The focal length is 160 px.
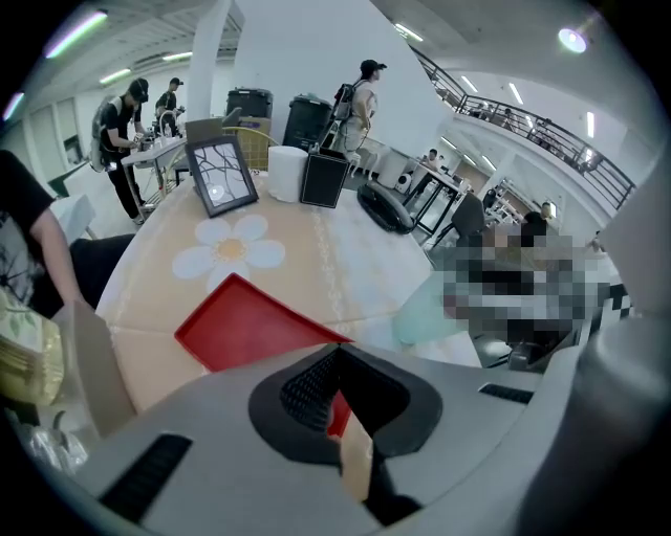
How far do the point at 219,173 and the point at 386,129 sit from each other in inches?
125.76

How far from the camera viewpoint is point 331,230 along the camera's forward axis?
0.314 meters

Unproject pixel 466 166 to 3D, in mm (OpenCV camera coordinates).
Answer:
(3635, -2828, 3278)

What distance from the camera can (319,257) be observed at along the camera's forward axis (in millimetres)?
260

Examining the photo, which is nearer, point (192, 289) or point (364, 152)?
point (192, 289)

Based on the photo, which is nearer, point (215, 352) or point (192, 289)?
point (215, 352)

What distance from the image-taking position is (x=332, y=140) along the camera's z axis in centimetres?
151.5

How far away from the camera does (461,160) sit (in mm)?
3331

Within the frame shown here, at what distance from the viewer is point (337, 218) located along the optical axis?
1.145ft

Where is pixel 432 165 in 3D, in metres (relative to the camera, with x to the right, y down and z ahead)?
(2.014, -2.140, 2.712)

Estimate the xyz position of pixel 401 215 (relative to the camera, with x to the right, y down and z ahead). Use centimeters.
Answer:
(16.0, -13.0, 36.9)

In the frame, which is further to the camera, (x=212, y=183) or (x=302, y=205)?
(x=302, y=205)

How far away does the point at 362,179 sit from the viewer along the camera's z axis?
8.937ft

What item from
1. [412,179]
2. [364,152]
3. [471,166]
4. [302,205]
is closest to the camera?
[302,205]

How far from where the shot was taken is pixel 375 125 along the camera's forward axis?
212.9 cm

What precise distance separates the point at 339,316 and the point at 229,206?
11.17 inches

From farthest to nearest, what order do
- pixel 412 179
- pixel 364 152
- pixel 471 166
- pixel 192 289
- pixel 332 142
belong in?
1. pixel 471 166
2. pixel 412 179
3. pixel 364 152
4. pixel 332 142
5. pixel 192 289

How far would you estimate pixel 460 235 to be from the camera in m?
1.411

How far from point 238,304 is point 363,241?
250 mm

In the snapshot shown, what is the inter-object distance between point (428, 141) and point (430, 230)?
218.1 centimetres

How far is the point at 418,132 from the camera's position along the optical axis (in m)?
2.333

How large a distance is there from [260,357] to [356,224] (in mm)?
313

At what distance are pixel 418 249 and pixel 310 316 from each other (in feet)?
1.031
